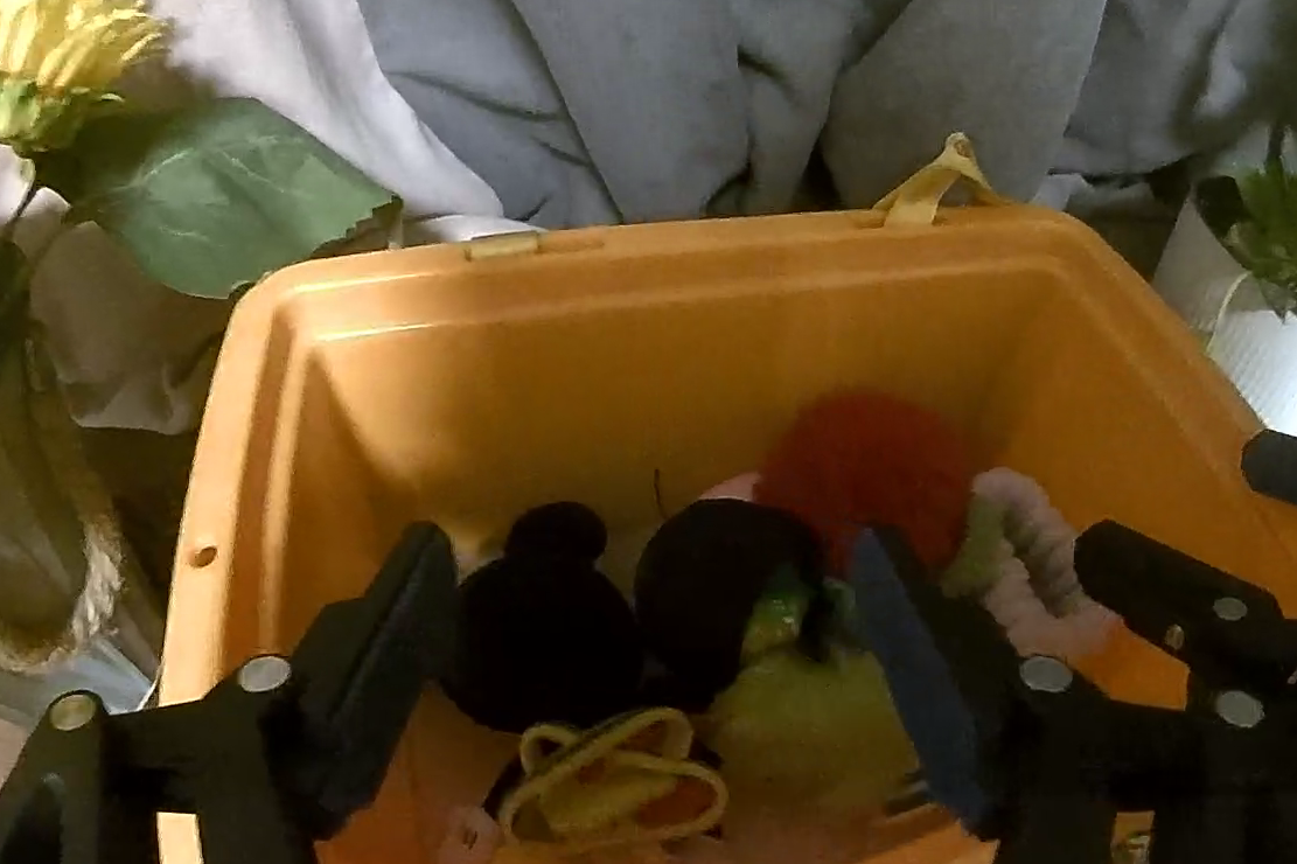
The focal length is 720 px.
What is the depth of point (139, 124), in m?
0.172
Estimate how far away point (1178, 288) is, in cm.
25.6
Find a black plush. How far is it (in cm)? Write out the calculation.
Pixel: (704, 568)
Edges: (648, 645), (800, 519)
Span in pixels = √((800 − 648)² + (645 − 519)²) = 197 px
Real span ≈ 6.2 cm
Distance from the camera = focal length × real span / span in pixels = 720 × 6.2 / 197 = 22.7 cm
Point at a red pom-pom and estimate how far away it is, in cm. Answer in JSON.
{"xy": [866, 458], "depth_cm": 23.1}
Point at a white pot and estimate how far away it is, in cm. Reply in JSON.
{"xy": [1248, 347], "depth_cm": 21.7}
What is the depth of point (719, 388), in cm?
24.0
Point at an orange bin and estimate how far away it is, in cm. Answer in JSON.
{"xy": [606, 368], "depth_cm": 22.3}
